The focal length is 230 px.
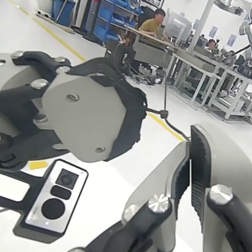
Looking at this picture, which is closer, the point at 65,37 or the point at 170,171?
the point at 170,171

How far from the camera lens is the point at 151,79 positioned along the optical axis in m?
4.195

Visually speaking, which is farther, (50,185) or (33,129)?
(50,185)

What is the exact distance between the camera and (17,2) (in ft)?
17.815

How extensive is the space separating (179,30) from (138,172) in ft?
10.790

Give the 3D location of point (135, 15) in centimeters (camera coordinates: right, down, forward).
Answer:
(25.6, -217.2, 481.4)

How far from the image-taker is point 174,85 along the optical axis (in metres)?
4.536

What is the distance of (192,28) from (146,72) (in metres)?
1.236

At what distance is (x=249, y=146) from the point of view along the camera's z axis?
3.005 meters

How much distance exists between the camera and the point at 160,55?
4279 millimetres

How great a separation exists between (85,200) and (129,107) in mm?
404

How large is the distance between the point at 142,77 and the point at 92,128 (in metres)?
4.145

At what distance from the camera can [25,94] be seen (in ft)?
0.451

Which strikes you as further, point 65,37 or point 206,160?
point 65,37

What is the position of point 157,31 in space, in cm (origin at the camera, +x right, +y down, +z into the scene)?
(60.5, -168.6, 422.6)

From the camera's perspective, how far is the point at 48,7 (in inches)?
211.31

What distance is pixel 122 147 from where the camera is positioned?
15.8 cm

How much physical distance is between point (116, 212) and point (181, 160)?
16.76 inches

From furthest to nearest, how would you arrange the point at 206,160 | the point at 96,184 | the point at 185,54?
the point at 185,54
the point at 96,184
the point at 206,160

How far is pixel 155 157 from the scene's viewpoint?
208.0 centimetres

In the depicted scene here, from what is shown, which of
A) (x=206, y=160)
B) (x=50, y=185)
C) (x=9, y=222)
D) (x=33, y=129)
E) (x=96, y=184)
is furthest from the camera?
(x=96, y=184)

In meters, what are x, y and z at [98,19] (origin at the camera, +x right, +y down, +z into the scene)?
(-0.467, -2.138, 5.121)

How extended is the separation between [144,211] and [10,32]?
4179 mm
